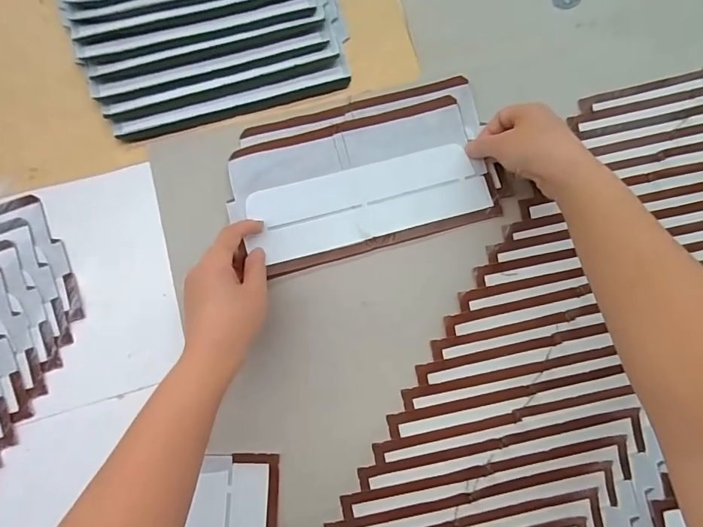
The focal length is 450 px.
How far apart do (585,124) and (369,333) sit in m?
0.30

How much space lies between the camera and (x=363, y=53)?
44.0 centimetres

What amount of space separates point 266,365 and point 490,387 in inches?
7.95

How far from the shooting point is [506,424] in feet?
1.27

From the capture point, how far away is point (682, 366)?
25.0cm

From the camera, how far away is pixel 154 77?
431 mm

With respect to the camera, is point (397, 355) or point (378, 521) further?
point (397, 355)

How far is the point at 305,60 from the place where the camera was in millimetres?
436

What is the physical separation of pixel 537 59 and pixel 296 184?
27.4 centimetres

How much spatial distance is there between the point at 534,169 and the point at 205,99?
0.31 m

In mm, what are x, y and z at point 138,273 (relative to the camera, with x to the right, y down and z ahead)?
(-195, 9, 409)

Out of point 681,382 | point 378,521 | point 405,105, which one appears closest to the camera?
point 681,382

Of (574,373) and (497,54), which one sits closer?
(574,373)

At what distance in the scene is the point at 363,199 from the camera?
414 millimetres

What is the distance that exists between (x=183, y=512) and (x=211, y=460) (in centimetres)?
10.7

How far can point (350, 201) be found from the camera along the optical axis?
0.41 meters

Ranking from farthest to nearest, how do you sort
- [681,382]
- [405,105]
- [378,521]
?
[405,105], [378,521], [681,382]

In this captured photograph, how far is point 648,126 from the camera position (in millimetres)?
434

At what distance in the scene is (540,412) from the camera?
38.6 centimetres

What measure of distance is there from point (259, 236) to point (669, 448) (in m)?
0.33

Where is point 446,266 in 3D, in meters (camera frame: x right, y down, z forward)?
(0.104, 0.003, 0.486)

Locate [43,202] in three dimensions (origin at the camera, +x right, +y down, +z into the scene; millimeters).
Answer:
(-286, -57, 414)
